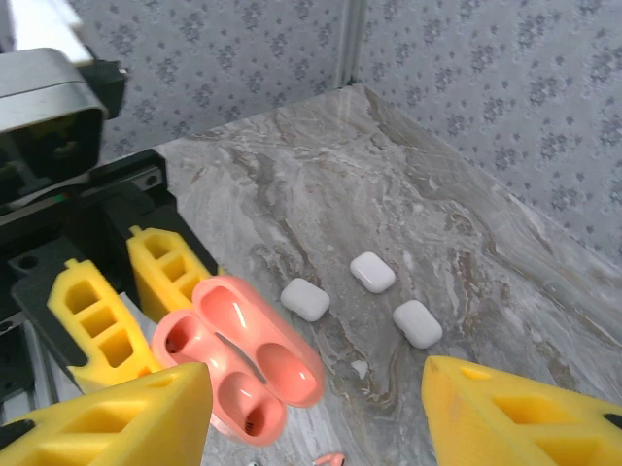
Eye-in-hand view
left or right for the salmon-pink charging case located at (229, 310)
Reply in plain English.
From the hand's current position, the salmon-pink charging case located at (229, 310) is to the left.
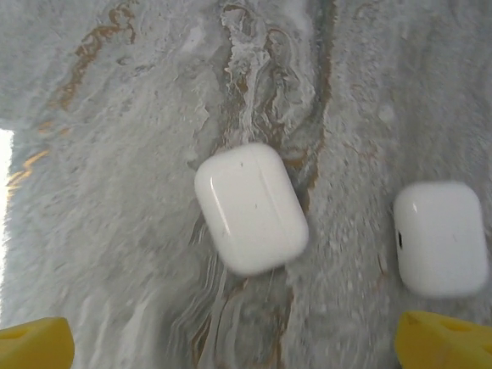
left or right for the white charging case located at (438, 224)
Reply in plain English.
From the hand's current position, the white charging case located at (438, 224) is to the right.
